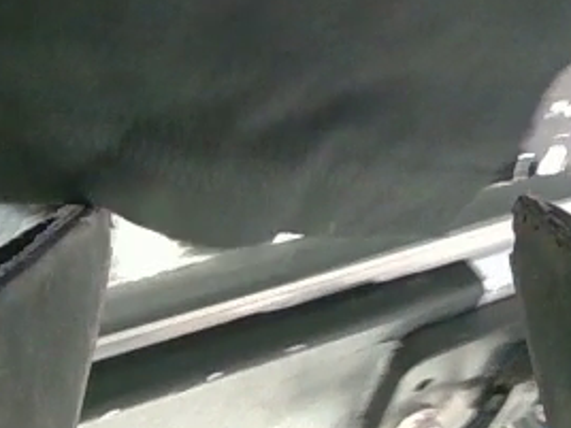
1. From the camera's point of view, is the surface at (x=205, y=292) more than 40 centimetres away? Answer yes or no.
No.
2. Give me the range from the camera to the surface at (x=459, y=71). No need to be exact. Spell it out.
Eighteen centimetres.
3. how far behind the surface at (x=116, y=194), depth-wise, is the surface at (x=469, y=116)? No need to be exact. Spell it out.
Four centimetres.
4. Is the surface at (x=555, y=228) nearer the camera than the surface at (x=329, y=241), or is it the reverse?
The surface at (x=555, y=228).
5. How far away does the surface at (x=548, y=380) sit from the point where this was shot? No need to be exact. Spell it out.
Thirteen centimetres.
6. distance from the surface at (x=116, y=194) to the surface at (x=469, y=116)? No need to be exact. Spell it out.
Eight centimetres.
